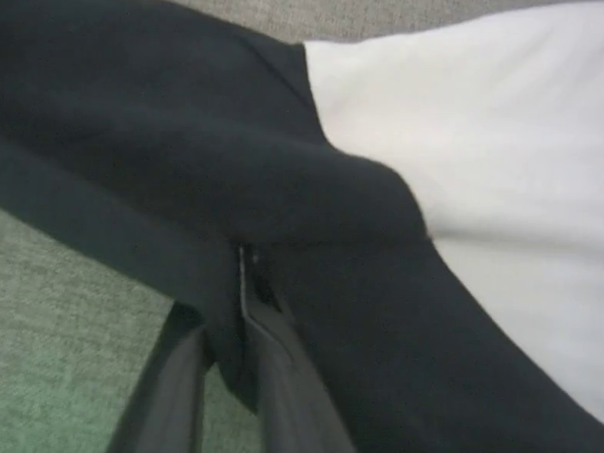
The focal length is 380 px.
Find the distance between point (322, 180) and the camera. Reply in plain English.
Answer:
The distance between the lens and point (322, 180) is 0.103 metres.
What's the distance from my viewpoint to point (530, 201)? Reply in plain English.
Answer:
Measured from the camera, point (530, 201) is 0.122 metres away.
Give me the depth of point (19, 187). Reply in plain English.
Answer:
By my estimate, point (19, 187) is 0.083 metres from the camera.
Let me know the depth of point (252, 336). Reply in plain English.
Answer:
The picture puts point (252, 336) at a depth of 0.076 metres.
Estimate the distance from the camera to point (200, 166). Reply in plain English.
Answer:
The range from the camera to point (200, 166) is 0.095 metres.
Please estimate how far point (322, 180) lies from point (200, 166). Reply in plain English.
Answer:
Point (200, 166) lies at a distance from point (322, 180) of about 0.033 metres.
